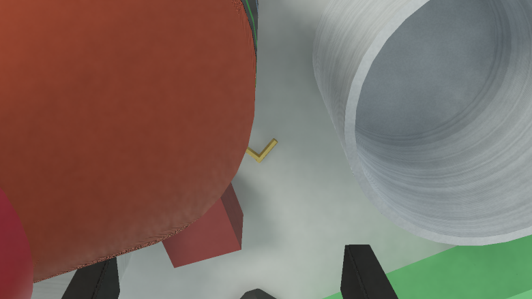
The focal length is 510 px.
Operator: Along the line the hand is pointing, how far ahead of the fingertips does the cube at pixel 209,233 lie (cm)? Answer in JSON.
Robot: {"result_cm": 8.0}
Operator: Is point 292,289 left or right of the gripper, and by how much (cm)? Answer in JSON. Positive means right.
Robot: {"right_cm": 3.3}
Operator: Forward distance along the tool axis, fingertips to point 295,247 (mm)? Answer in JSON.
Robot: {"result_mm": 112}
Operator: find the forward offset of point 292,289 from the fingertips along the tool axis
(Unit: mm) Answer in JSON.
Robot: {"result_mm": 111}
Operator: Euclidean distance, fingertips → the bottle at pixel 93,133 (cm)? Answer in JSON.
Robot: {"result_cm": 9.6}
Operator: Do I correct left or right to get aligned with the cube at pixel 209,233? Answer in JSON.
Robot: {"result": "left"}
